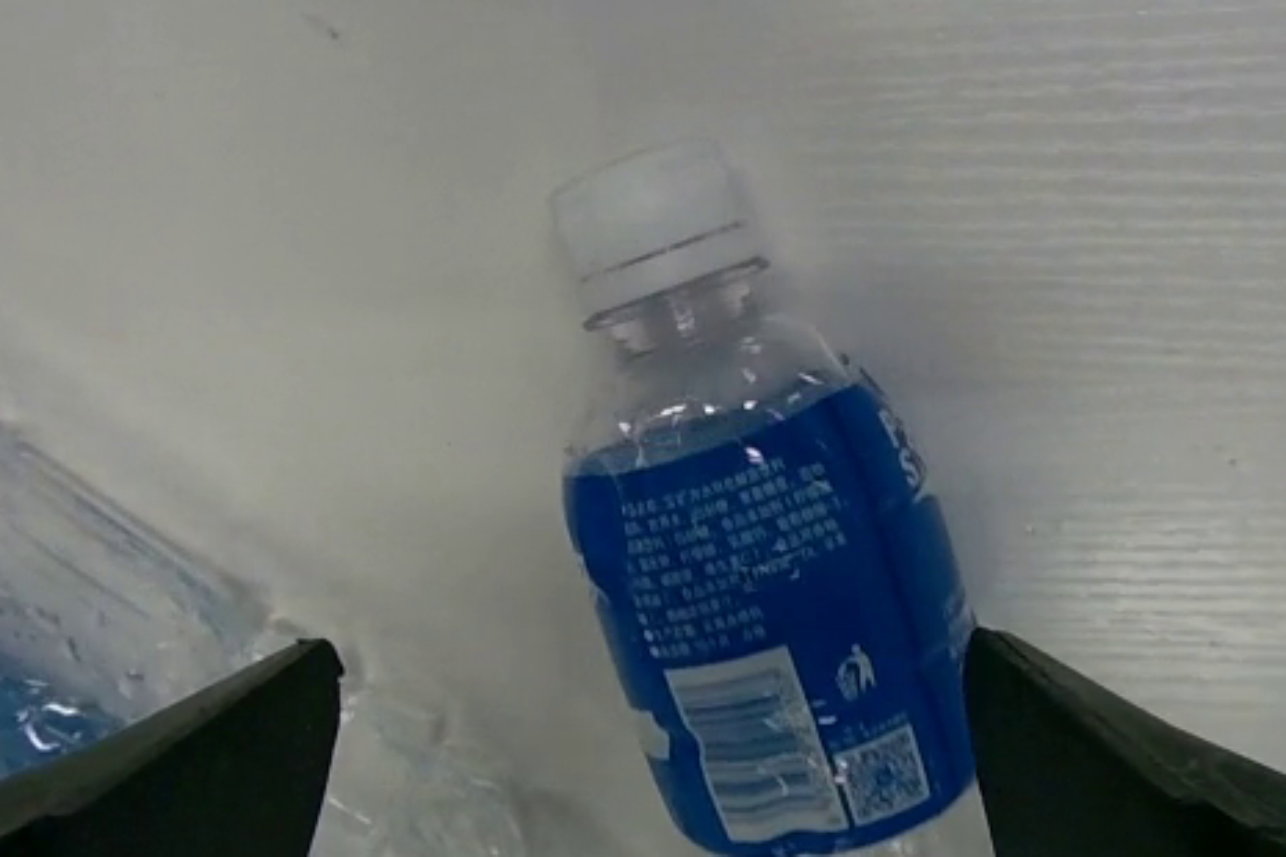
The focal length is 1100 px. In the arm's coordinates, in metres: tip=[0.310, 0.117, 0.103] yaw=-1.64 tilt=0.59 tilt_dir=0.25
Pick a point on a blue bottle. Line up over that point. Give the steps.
Blue bottle: pixel (753, 592)
Where the gripper would land: (679, 605)
Gap right in the image: about 0.012 m
Gap up in the image: about 0.003 m
Image right, in the arm's axes = (cos(yaw), sin(yaw)) = (cos(-1.64), sin(-1.64)) = (-0.069, -0.998)
Image up, in the arm's axes = (-sin(yaw), cos(yaw)) = (0.998, -0.069)
Move = gap right * image right + gap up * image up = 0.012 * (-0.069, -0.998) + 0.003 * (0.998, -0.069) = (0.002, -0.012) m
Goal = tip + move = (0.310, 0.117) + (0.002, -0.012) = (0.312, 0.105) m
Distance to move = sqrt(0.002^2 + (-0.012)^2) = 0.012 m
Lined up to begin with (within 0.02 m)? 0.012 < 0.02, so yes
